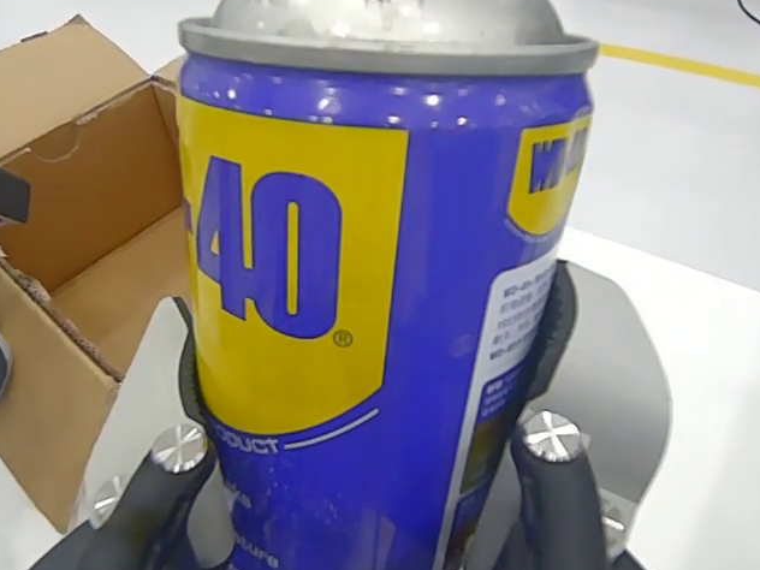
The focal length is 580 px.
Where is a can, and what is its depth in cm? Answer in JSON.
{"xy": [386, 126], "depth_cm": 6.7}
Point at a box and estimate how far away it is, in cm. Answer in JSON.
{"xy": [59, 108], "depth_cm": 53.7}
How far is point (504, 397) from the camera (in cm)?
9.5
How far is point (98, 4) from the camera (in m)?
2.923
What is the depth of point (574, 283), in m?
0.101
